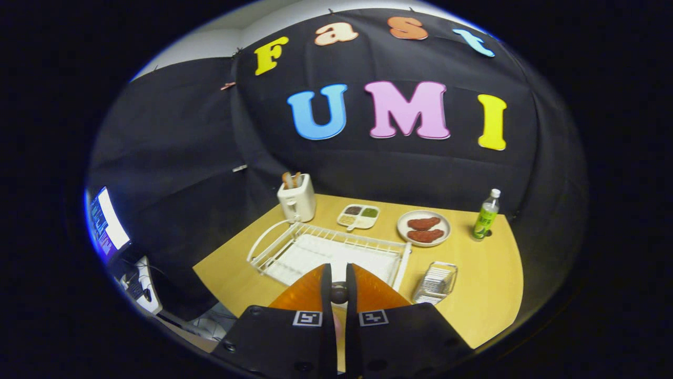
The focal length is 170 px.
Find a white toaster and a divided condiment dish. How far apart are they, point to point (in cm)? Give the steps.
White toaster: at (297, 201), depth ≈ 65.4 cm
Divided condiment dish: at (358, 216), depth ≈ 70.7 cm
Gap across the image ≈ 25.3 cm
Depth gap = 70.7 - 65.4 = 5.3 cm
Total distance = √(gap across the image² + depth gap²) = √(25.3² + 5.3²) = 25.8 cm
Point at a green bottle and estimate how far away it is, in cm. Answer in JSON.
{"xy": [486, 215], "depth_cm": 38.6}
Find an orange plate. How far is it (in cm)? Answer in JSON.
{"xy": [299, 296], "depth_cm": 8.6}
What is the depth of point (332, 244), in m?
0.55
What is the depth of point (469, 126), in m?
0.52
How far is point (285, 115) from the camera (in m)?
0.82
